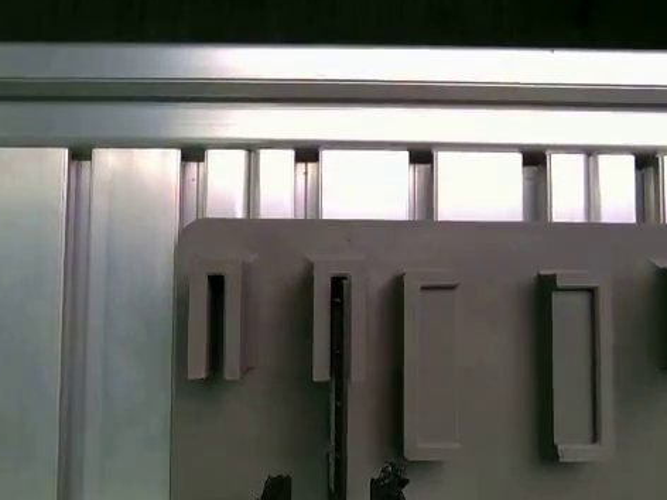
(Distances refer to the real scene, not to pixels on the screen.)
distance from the point at [134, 240] to the point at [498, 122]?

13.2cm

Give the depth of the point at [328, 153] relative to the camera.

19.4cm

Has the point at [567, 456] got more than 30cm of space between it and the camera?

no

what is distance of the point at [256, 403] to the camera

18.2cm

Is it more than 10cm from the camera to the point at [225, 96]?

yes

Tell me the distance from the camera to the point at [16, 352].

18.2cm

